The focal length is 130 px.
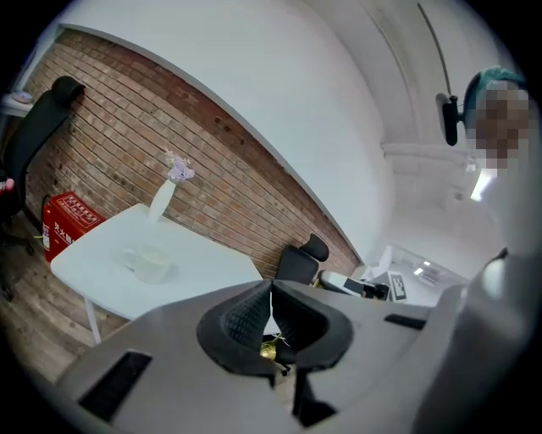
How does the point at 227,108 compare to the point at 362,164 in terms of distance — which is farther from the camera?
the point at 362,164

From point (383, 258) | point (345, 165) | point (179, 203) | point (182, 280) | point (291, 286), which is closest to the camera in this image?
point (291, 286)

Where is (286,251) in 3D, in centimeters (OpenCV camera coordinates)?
(12.0, 28.0, 100.4)

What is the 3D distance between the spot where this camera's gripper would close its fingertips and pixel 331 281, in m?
0.139

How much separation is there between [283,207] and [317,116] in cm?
74.7

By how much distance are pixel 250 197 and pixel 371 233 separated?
2.219 metres

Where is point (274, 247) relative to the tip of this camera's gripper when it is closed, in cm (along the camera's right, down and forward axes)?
(1.9, 22.1, 98.7)

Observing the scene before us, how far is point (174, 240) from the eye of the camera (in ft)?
1.697

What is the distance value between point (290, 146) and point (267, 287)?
0.831 meters

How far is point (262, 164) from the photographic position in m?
0.844

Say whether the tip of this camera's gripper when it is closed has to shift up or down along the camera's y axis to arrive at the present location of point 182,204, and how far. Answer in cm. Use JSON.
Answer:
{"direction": "up", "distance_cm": 12.4}

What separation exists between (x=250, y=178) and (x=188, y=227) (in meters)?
0.511

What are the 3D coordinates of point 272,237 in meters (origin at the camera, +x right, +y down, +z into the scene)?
(0.005, 0.177, 1.055)

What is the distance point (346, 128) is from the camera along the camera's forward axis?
95.7cm

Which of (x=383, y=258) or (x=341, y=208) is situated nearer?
(x=341, y=208)

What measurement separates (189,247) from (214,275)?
0.652ft

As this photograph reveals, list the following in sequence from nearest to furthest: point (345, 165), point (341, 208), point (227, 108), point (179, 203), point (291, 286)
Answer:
point (291, 286)
point (227, 108)
point (179, 203)
point (345, 165)
point (341, 208)

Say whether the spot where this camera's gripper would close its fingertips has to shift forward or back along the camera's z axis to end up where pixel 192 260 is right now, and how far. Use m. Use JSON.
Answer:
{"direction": "forward", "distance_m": 0.376}

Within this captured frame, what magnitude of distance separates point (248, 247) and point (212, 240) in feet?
0.935

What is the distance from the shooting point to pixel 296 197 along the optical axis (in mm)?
1061

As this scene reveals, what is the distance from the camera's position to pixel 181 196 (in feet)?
2.150

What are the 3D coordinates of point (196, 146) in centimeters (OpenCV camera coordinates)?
(-43.4, -40.4, 61.8)

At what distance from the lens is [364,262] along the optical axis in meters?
2.242

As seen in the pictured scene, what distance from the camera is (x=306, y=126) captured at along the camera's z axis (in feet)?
2.477

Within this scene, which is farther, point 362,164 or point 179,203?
point 362,164

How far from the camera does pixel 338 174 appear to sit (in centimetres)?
104.1

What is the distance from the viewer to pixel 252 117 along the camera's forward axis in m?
0.587
